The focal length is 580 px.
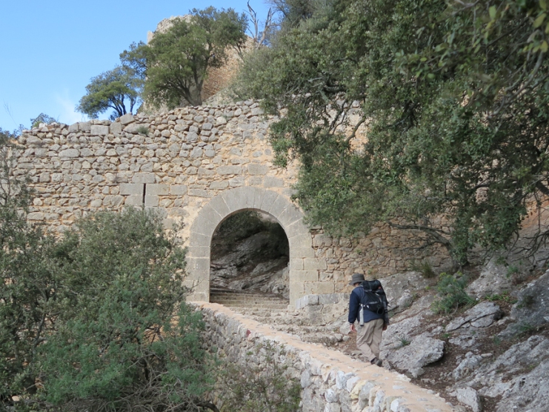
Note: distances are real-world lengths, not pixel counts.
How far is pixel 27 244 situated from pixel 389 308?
5.68 m

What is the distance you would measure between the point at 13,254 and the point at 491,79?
6204 mm

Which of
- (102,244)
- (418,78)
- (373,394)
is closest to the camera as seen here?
(373,394)

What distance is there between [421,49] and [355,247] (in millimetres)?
6360

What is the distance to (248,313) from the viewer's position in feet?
33.8

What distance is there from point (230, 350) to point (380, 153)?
3034mm

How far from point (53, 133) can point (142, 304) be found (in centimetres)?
607

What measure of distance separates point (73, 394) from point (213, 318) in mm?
2564

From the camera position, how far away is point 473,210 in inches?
226

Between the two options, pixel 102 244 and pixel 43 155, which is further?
pixel 43 155

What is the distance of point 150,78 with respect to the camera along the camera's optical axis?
23224 mm

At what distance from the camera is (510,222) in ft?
17.6

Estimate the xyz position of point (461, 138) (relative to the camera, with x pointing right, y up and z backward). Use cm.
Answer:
(169, 60, -520)

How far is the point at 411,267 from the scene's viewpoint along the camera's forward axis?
1096 cm

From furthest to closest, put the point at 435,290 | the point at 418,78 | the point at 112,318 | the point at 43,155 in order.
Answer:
1. the point at 43,155
2. the point at 435,290
3. the point at 112,318
4. the point at 418,78

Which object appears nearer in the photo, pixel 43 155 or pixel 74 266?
pixel 74 266

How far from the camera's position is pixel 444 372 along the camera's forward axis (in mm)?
6700

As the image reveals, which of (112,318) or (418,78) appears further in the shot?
(112,318)

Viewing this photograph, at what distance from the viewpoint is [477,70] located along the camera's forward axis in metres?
3.46

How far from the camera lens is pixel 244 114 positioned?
1182cm

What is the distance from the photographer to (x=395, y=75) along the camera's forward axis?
5571mm

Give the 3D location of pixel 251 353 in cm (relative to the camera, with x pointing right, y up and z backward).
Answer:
(-24, -153, -602)

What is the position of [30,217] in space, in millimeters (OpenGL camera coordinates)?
(-4793, -226, -11437)
